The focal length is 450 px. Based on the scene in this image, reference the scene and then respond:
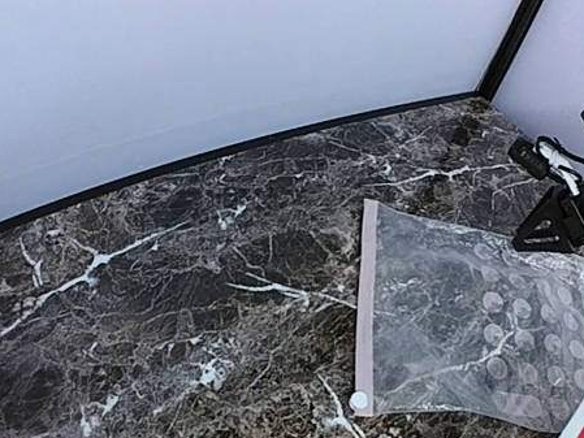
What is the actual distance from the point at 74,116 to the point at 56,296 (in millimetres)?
184

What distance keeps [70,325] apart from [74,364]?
0.129 ft

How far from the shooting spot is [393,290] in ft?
1.50

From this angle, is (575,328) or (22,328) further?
(575,328)

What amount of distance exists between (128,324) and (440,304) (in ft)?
1.04

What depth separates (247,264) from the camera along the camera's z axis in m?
0.45

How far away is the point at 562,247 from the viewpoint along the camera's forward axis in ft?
1.47

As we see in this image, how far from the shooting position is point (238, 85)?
0.53 m

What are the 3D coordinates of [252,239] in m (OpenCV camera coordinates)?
(-0.041, 0.022, 0.469)

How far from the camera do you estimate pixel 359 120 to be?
659 mm

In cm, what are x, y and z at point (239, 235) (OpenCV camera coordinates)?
(-5.5, 1.8, 47.0)

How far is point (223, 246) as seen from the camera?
458 mm

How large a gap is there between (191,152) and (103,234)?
0.561ft

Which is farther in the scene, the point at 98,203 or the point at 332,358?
the point at 98,203

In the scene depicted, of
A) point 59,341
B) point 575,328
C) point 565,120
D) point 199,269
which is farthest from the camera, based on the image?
point 565,120

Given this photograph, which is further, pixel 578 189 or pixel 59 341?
pixel 578 189

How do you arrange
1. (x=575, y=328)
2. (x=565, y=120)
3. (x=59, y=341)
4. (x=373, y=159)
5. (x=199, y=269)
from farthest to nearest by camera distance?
(x=565, y=120)
(x=373, y=159)
(x=575, y=328)
(x=199, y=269)
(x=59, y=341)

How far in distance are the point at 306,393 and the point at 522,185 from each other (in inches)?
19.34

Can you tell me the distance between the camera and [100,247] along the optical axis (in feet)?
1.41

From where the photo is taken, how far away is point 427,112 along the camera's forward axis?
0.72 metres

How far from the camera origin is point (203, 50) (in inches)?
18.19

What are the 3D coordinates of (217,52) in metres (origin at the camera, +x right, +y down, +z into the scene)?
(-0.084, -0.187, 0.474)

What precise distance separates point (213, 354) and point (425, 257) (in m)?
0.26
